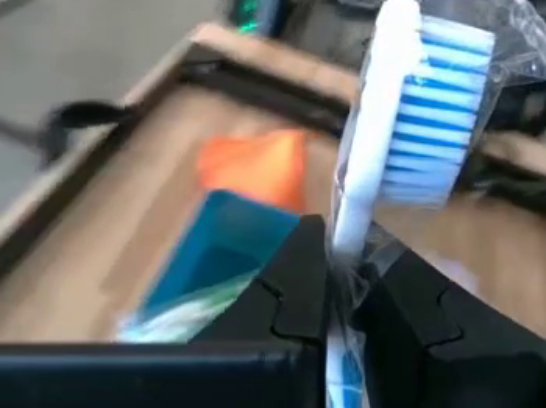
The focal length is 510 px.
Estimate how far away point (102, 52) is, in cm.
218.0
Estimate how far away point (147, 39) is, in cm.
234.5
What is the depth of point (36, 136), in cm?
171.2
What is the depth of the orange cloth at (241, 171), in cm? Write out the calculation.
True size ≈ 11.7 cm
Edges: (198, 171), (304, 171)
Apparent size = 304 - 198 = 106 px
Depth = focal length * true size / apparent size = 510 * 11.7 / 106 = 56.3 cm
